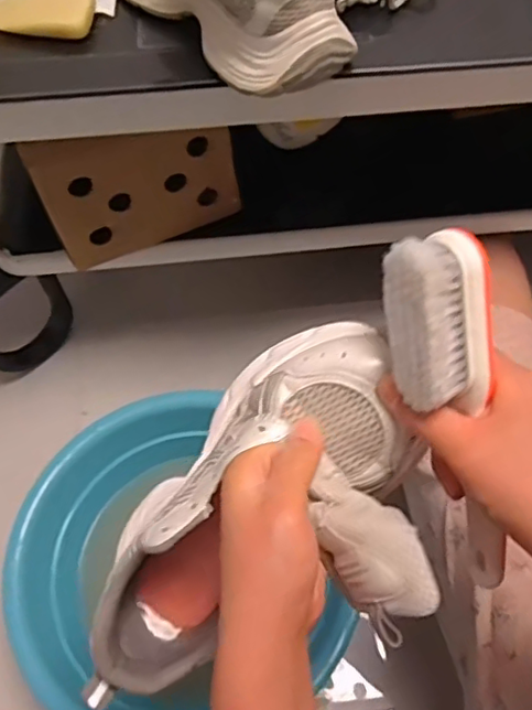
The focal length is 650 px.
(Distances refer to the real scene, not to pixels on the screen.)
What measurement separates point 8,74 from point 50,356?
431 millimetres

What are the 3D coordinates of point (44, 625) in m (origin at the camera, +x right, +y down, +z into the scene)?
(-0.212, 0.261, 0.634)

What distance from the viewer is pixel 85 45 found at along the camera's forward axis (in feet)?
1.725

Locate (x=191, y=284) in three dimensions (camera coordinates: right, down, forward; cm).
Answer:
(-10.9, -10.2, 96.7)

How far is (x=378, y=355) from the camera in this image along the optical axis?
1.105 ft

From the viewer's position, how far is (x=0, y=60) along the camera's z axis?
0.526m

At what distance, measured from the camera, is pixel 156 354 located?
968mm

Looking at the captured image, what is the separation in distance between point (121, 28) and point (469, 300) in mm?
399

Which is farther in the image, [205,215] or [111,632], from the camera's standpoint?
[205,215]

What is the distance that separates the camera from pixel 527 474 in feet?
0.991

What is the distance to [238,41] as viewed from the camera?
47.1cm

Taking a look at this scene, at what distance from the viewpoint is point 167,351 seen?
0.972 metres

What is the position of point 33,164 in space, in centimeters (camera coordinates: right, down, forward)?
(-20.9, -17.1, 60.0)

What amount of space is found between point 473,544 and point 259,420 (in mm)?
139

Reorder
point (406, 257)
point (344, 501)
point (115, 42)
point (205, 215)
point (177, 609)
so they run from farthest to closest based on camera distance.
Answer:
point (205, 215) → point (115, 42) → point (177, 609) → point (344, 501) → point (406, 257)

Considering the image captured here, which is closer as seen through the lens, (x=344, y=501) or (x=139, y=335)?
(x=344, y=501)

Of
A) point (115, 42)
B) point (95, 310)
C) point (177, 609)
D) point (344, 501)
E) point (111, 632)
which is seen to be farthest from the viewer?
point (95, 310)

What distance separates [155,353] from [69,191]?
0.369m

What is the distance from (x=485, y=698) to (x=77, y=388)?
634 mm

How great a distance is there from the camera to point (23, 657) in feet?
2.011

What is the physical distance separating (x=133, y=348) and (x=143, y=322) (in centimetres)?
4.1

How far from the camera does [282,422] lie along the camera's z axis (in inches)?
13.58

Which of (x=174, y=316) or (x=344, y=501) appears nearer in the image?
(x=344, y=501)
